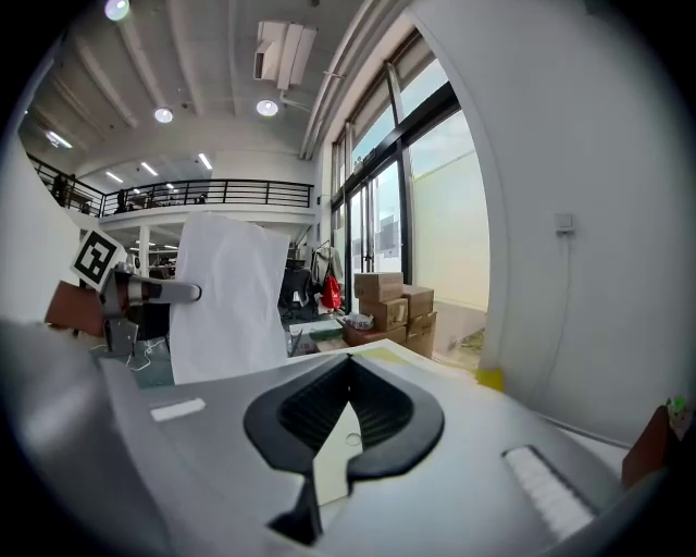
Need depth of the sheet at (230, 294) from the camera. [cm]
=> Approx. 24.1 centimetres.
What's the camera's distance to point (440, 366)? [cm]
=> Approx. 34.4 centimetres.
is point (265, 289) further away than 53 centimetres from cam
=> No.
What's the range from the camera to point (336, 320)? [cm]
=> Approx. 118.3 centimetres.
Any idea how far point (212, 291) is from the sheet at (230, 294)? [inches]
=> Approx. 1.2 inches.
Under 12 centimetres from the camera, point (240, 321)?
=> No.
